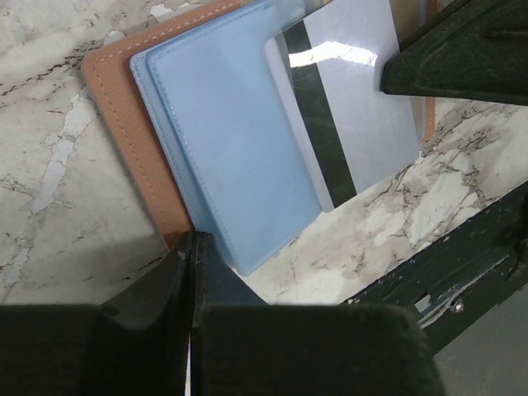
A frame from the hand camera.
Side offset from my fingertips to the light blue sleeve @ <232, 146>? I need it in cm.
1.4 right
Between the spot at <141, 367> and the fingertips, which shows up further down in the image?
the spot at <141, 367>
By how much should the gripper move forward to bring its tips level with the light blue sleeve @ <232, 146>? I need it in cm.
2.0
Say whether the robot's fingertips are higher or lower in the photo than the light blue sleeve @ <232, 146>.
lower
